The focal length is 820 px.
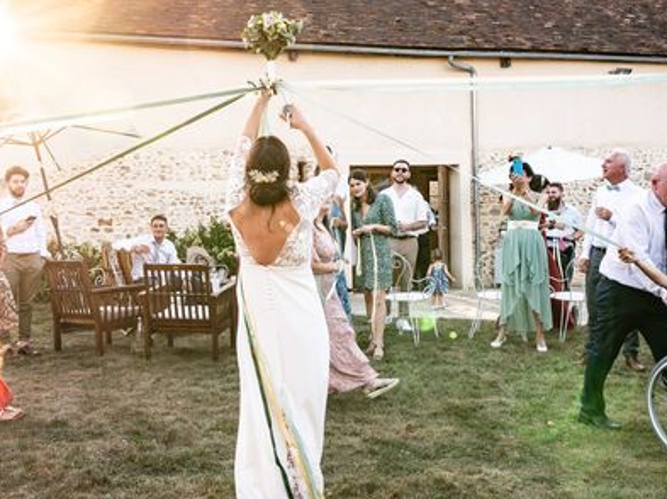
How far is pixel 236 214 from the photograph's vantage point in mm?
4064

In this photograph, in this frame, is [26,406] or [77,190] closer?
[26,406]

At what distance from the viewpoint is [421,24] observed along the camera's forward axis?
15.2 meters

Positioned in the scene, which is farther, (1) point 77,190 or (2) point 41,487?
(1) point 77,190

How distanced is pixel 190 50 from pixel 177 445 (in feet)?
32.3

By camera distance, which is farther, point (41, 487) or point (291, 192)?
point (41, 487)

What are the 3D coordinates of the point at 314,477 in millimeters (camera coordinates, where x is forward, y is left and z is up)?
(4077, 94, -1128)

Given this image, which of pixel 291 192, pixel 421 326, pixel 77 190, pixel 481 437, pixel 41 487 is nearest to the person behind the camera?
pixel 291 192

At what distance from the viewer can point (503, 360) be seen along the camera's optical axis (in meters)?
8.51

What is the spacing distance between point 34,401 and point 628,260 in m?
4.88

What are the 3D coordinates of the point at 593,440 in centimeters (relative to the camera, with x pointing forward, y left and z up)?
(575, -180, -132)

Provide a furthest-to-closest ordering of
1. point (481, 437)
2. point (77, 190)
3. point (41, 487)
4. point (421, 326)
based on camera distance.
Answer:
1. point (77, 190)
2. point (421, 326)
3. point (481, 437)
4. point (41, 487)

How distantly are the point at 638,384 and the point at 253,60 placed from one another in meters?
9.40

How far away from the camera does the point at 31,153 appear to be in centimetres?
1353

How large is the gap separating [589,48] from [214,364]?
10611mm

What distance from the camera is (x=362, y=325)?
1055 centimetres

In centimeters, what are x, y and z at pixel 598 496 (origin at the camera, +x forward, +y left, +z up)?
(468, -149, -139)

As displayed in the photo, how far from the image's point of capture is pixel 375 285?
28.4 feet

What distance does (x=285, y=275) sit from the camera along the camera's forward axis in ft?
13.5

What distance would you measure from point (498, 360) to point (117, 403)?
152 inches

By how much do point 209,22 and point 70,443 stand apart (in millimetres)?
9958

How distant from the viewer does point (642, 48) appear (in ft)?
52.5

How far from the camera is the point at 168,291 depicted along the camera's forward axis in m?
8.53
